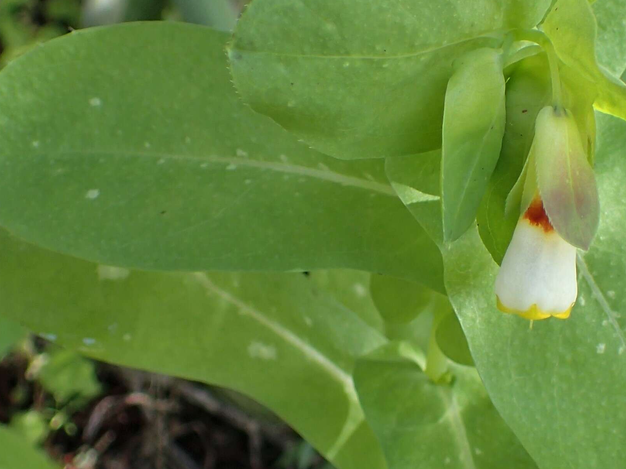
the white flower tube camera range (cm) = 15.3
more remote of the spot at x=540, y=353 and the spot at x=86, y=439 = spot at x=86, y=439
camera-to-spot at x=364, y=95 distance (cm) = 15.2
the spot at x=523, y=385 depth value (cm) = 16.6
